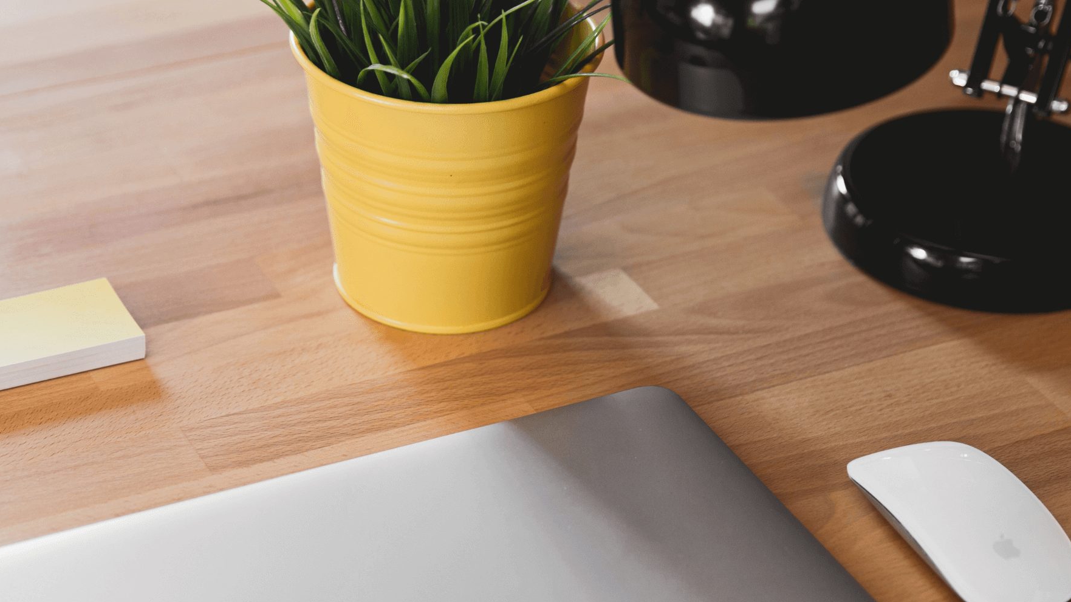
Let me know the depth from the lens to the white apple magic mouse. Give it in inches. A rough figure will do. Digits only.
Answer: 31
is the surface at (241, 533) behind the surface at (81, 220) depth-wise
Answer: No
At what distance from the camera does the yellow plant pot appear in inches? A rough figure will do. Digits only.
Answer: 34
